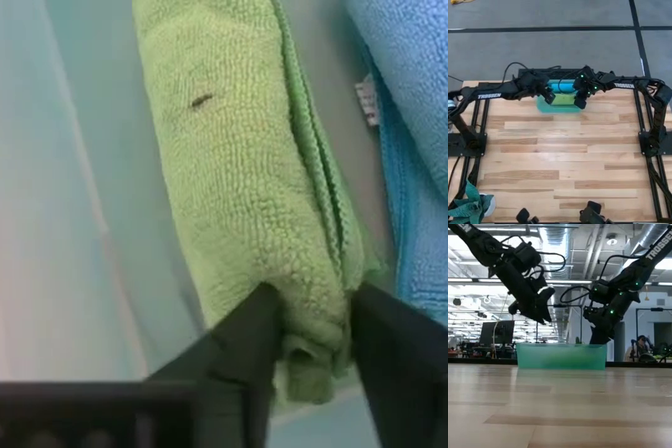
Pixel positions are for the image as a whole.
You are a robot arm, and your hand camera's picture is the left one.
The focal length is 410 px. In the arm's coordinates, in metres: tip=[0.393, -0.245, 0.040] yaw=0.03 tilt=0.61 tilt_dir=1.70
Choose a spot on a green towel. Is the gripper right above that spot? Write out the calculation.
Green towel: pixel (248, 186)
Where the gripper would land: (310, 295)
Offset right in the picture ≈ -0.016 m
Offset up in the picture ≈ 0.029 m
Picture right, in the arm's axes = (cos(yaw), sin(yaw)) = (cos(0.03), sin(0.03)) = (1.000, 0.030)
Picture up, in the arm's axes = (-sin(yaw), cos(yaw)) = (-0.030, 1.000)
Move = offset right × picture right + offset up × picture up = -0.016 × (1.000, 0.030) + 0.029 × (-0.030, 1.000) = (-0.017, 0.029) m
Goal = tip + move = (0.393, -0.245) + (-0.017, 0.029) = (0.376, -0.216) m
Distance to move = √((-0.017)² + 0.029²) = 0.034 m
Lined up (within 0.02 m)? 0.034 ≥ 0.02, so no
